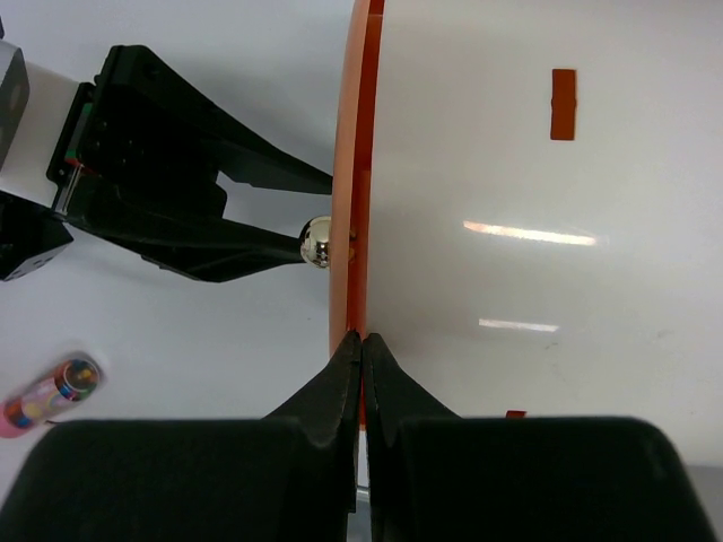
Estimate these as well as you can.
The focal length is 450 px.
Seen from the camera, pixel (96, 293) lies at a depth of 44.2 centimetres.
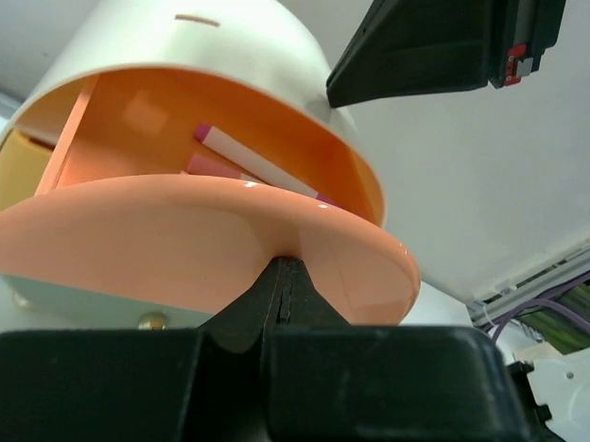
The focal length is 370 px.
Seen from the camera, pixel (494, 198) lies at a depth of 57.1 centimetres.
